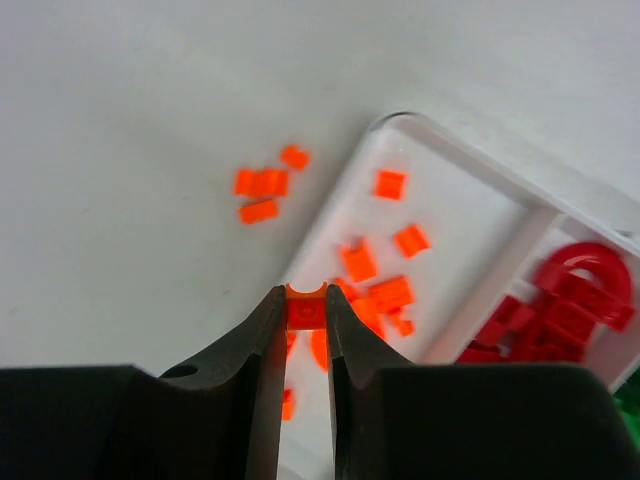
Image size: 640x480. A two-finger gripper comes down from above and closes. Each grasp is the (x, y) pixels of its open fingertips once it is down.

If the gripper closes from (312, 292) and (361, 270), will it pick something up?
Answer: No

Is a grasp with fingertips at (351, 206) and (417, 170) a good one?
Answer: No

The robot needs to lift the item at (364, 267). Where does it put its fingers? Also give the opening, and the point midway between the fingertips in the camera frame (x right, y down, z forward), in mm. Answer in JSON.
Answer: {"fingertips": [[342, 279], [381, 247]], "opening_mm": 32, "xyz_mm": [25, 13, 245]}

